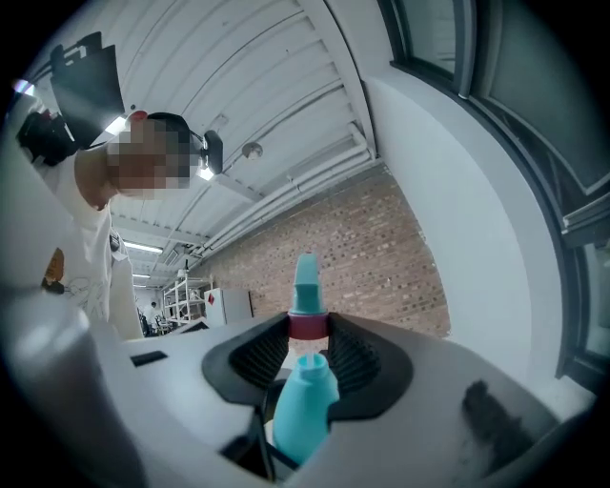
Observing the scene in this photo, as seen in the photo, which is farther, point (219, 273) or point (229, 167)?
point (219, 273)

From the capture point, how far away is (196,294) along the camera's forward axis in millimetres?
2795

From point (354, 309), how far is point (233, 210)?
2549mm

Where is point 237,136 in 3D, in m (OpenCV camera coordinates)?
(-0.814, -1.254, 1.336)

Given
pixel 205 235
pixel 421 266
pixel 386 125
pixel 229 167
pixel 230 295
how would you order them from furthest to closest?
pixel 205 235
pixel 230 295
pixel 229 167
pixel 421 266
pixel 386 125

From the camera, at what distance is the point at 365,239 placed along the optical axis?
5.375ft

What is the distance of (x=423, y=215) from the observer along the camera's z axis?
3.792 feet

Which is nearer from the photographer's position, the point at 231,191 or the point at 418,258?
the point at 418,258

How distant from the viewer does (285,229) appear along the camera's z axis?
7.419 ft

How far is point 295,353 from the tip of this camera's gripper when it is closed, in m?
2.29

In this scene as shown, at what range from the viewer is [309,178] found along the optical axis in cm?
175.6

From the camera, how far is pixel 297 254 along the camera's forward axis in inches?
81.70

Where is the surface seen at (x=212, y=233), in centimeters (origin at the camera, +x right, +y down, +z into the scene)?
(-220.2, -27.9, 293.6)

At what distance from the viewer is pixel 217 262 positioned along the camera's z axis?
124.10 inches

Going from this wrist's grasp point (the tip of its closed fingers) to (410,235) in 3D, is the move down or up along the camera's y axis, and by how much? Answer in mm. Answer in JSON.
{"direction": "up", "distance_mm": 156}

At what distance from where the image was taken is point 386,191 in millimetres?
1597

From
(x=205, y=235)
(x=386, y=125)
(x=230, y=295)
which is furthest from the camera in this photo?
(x=205, y=235)

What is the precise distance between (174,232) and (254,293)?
2.20 meters

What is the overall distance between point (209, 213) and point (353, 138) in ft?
8.90

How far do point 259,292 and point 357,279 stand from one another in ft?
5.37

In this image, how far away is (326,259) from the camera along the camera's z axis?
184.7cm

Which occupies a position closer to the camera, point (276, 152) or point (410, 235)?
point (410, 235)

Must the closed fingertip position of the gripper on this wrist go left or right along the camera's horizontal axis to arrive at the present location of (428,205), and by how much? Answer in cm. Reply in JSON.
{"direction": "right", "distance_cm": 100.4}

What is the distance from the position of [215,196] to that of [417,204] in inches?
109.02

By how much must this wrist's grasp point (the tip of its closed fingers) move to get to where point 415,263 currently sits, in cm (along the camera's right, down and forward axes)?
(114.3, 14.2, 121.9)

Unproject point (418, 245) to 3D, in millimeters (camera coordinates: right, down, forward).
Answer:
(1191, 2, 1333)

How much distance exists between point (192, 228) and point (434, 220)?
152.82 inches
